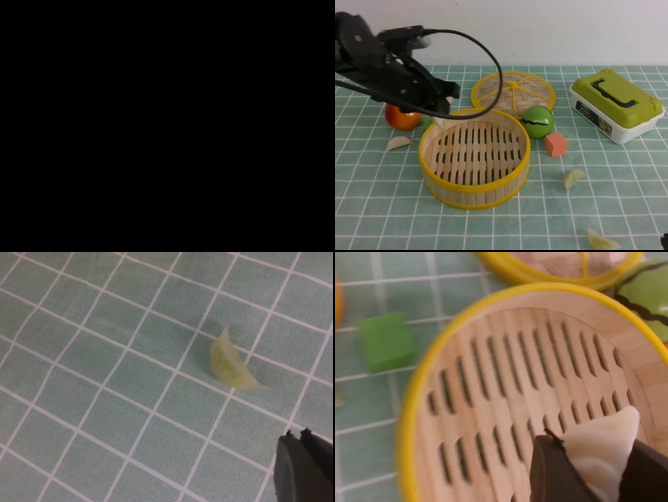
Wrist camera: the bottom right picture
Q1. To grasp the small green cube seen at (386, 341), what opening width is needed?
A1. ~3.7 cm

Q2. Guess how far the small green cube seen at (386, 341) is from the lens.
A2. ~23.4 cm

